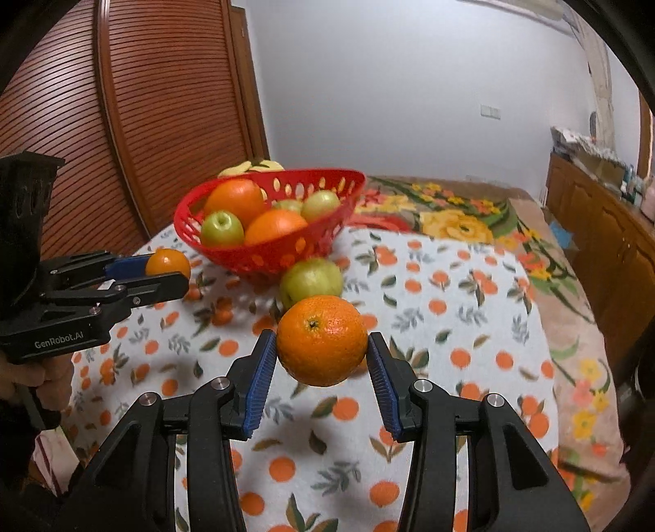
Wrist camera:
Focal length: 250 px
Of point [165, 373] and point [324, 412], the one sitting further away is point [165, 373].
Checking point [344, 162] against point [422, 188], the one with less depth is point [422, 188].
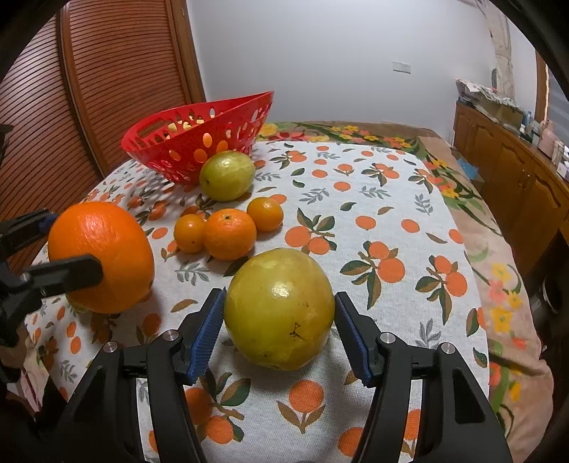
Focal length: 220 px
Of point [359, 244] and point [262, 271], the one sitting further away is point [359, 244].
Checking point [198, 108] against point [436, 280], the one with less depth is point [436, 280].
